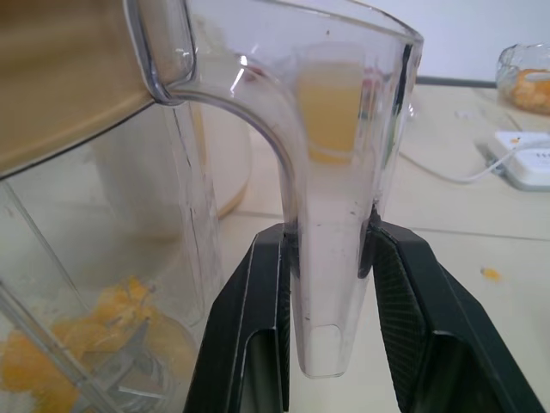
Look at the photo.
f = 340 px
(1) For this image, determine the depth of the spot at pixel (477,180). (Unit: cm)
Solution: 36.0 cm, roughly.
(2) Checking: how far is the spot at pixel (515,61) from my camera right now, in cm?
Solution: The camera is 54.5 cm from the spot at pixel (515,61).
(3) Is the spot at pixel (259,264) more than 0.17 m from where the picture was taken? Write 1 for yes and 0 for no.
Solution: 0
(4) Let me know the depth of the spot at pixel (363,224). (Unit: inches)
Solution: Approximately 3.4 in.
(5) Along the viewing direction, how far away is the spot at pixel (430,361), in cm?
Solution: Roughly 6.1 cm from the viewpoint.
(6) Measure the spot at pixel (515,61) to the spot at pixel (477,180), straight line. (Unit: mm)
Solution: It comes to 326 mm.
